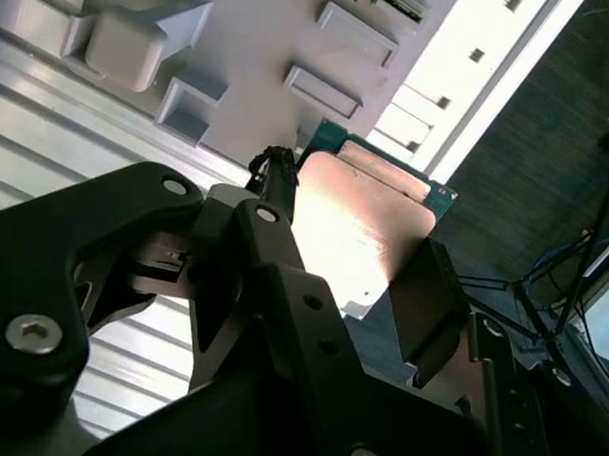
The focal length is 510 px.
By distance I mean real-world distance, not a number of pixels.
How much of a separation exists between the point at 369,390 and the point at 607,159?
141.5 cm

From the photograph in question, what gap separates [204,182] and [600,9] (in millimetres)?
1084

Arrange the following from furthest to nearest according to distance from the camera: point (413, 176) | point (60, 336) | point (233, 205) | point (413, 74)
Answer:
point (413, 74) → point (413, 176) → point (233, 205) → point (60, 336)

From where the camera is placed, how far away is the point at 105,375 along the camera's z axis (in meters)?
0.52

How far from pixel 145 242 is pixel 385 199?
2.81 inches

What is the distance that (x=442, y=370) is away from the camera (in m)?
0.12

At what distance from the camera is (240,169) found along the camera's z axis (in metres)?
0.41

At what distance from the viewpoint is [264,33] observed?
36.0 centimetres

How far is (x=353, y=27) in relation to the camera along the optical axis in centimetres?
34.7

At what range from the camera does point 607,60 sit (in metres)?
1.15

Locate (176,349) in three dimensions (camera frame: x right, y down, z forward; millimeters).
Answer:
(-127, 121, 503)

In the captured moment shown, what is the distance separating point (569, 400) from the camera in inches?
4.08

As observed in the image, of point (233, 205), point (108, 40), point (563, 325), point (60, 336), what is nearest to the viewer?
point (60, 336)

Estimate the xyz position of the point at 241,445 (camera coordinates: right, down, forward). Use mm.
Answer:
(-8, 29, 67)

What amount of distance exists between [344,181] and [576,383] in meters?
0.08

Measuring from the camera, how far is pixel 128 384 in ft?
1.72

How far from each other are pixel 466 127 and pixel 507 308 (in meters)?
1.08

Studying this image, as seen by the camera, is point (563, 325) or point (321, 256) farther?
point (563, 325)

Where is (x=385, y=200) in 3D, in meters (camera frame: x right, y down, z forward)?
(0.023, -0.008, 0.147)

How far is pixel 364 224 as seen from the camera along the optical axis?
15.1 cm

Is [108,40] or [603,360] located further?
[603,360]

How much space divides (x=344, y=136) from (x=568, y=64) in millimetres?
1223
